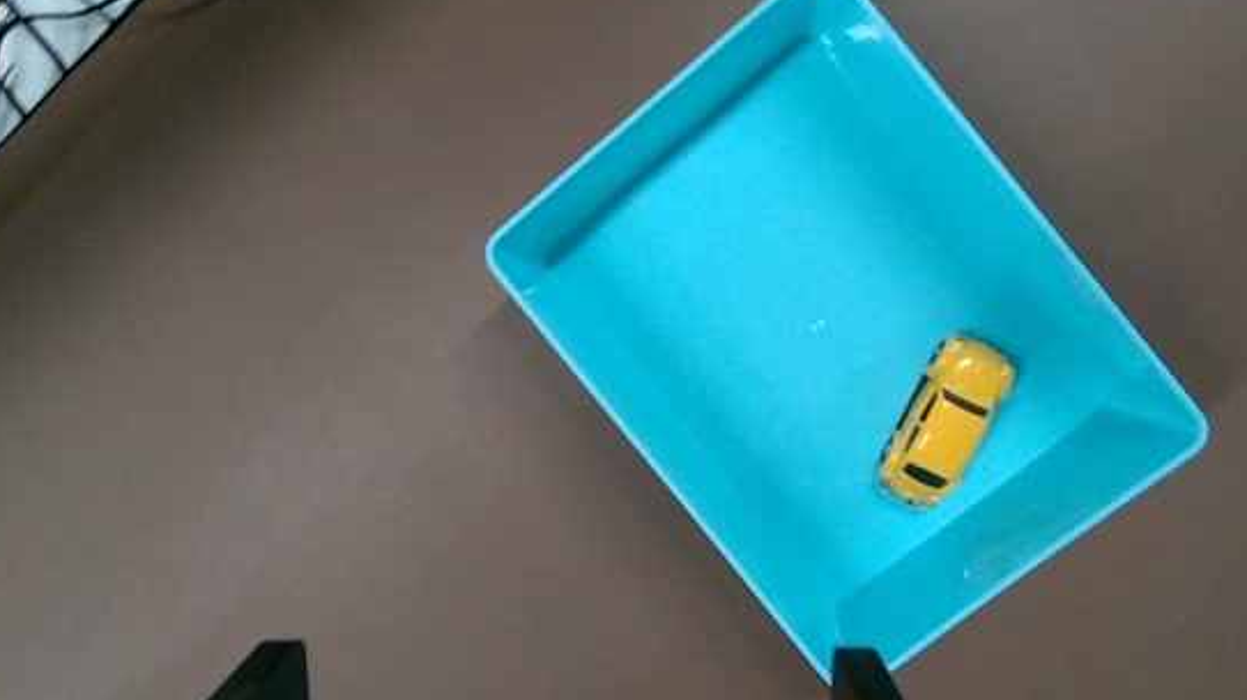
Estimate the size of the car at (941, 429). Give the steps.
Physical span: about 10.8 cm
Opposite edges: (905, 501), (986, 344)
Span in pixels = sqrt((986 - 905)^2 + (501 - 344)^2) = 177 px
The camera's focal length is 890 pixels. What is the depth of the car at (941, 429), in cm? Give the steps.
Depth = focal length * physical span / span in pixels = 890 * 10.8 / 177 = 54.3 cm
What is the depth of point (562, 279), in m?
0.58
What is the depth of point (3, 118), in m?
0.61
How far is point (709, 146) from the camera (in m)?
0.57
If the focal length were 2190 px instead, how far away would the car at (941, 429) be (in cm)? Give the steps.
Depth = focal length * physical span / span in pixels = 2190 * 10.8 / 177 = 133.6 cm
